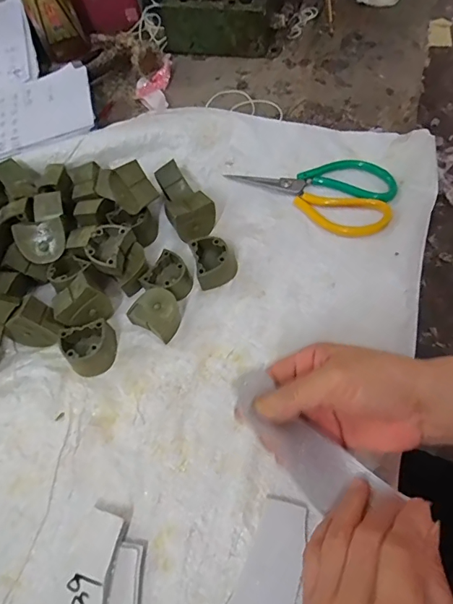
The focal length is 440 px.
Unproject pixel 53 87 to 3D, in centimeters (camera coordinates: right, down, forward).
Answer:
(-23.7, -29.5, 60.0)

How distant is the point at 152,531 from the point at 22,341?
0.221 meters

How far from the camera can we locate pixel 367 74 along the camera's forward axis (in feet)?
1.900

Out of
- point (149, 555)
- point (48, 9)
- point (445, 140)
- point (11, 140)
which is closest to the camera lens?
point (149, 555)

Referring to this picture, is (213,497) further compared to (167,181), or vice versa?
(167,181)

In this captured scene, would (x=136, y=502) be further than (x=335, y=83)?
No

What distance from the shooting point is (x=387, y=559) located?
217 millimetres

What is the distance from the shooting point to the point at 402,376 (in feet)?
0.900

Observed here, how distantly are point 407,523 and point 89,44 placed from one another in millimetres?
743

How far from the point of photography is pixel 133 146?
527 mm

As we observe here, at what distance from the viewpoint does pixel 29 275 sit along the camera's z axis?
1.522ft

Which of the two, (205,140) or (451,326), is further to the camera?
(451,326)

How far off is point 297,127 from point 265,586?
46.7 centimetres

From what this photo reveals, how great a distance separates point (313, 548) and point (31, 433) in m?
0.272

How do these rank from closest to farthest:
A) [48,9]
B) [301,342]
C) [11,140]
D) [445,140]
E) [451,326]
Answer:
[301,342] < [11,140] < [48,9] < [451,326] < [445,140]

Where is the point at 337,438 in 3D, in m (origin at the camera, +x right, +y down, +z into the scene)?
(0.078, 0.096, 0.307)

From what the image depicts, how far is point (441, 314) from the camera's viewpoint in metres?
1.113

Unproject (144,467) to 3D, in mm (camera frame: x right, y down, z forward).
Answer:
(-71, 144, 386)

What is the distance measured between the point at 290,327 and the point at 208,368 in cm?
8.9

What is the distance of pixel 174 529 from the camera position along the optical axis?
361 millimetres

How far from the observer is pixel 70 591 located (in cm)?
34.1

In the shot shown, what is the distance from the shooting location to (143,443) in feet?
1.298

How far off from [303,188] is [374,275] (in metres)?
0.133
